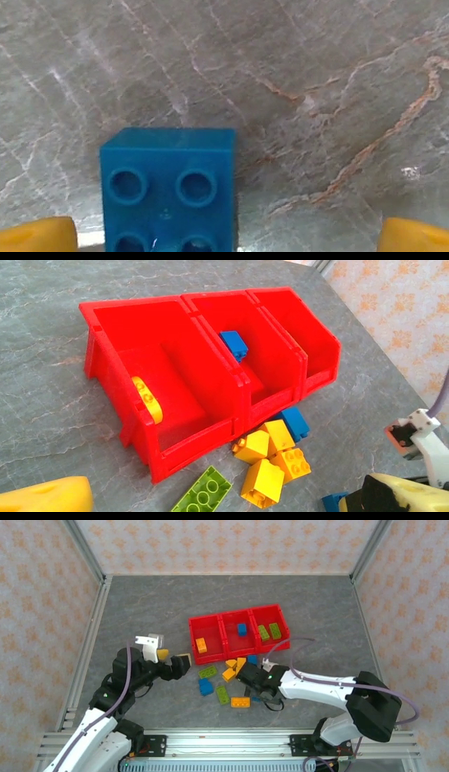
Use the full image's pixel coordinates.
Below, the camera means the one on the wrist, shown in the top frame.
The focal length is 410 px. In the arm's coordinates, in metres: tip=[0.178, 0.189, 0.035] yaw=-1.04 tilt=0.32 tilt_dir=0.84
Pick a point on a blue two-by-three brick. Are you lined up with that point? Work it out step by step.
Blue two-by-three brick: at (168, 227)
Spot straight below the gripper: (230, 231)
Offset right in the image ≈ -0.014 m
Offset up in the image ≈ 0.000 m
Image right, in the arm's axes = (cos(yaw), sin(yaw)) = (cos(-1.04), sin(-1.04)) = (0.506, -0.862)
Image up, in the arm's axes = (-sin(yaw), cos(yaw)) = (0.862, 0.506)
Move = offset right · image right + offset up · image up = -0.014 · (0.506, -0.862) + 0.000 · (0.862, 0.506) = (-0.007, 0.012) m
Target = tip + move = (0.178, 0.189) + (-0.007, 0.012) = (0.171, 0.201) m
Distance to move = √((-0.007)² + 0.012²) = 0.014 m
Lined up (within 0.02 m)? 0.014 < 0.02, so yes
